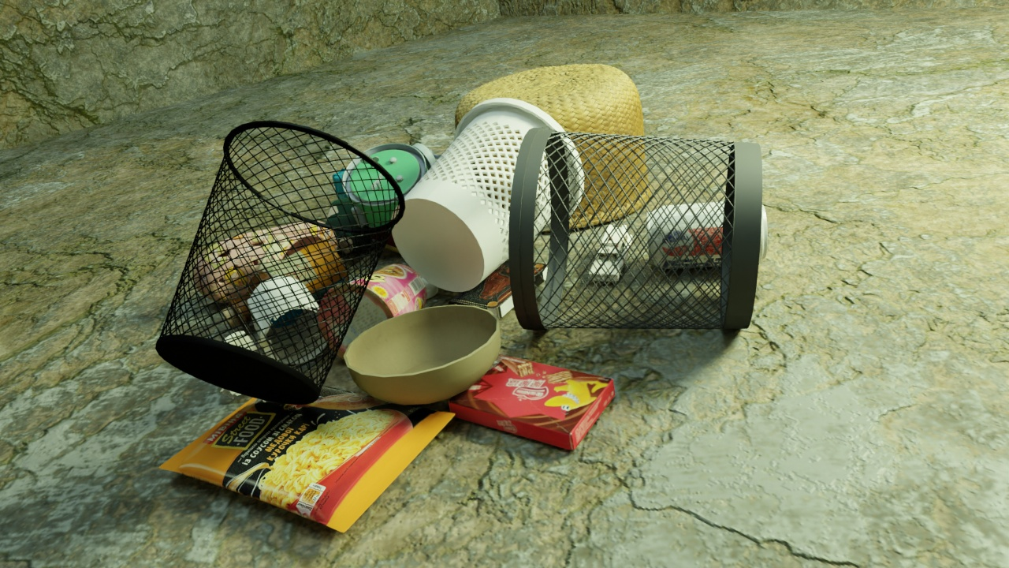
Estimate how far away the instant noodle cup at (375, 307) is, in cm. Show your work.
Edge pixels: (338, 350), (436, 289)
Real size across the line of sight ≈ 13.2 cm
Size in the image = √((436 − 338)² + (350 − 289)²) = 115 px
Focal length ≈ 720 px
Distance from the camera = focal length × real size ÷ size in the image = 720 × 13.2 ÷ 115 = 82.6 cm
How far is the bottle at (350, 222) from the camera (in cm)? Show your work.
Edge pixels: (336, 196), (362, 250)
Real size across the line of sight ≈ 9.1 cm
Size in the image = √((362 − 336)² + (250 − 196)²) = 60 px
Distance from the camera = focal length × real size ÷ size in the image = 720 × 9.1 ÷ 60 = 109.2 cm
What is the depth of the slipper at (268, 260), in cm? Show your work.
Edge pixels: (192, 278), (338, 250)
Real size across the line of sight ≈ 20.0 cm
Size in the image = √((338 − 192)² + (278 − 250)²) = 149 px
Distance from the camera = focal length × real size ÷ size in the image = 720 × 20.0 ÷ 149 = 96.6 cm
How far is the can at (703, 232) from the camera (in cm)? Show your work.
Edge pixels: (648, 239), (767, 231)
Real size across the line of sight ≈ 14.5 cm
Size in the image = √((767 − 648)² + (239 − 231)²) = 119 px
Distance from the camera = focal length × real size ÷ size in the image = 720 × 14.5 ÷ 119 = 87.7 cm
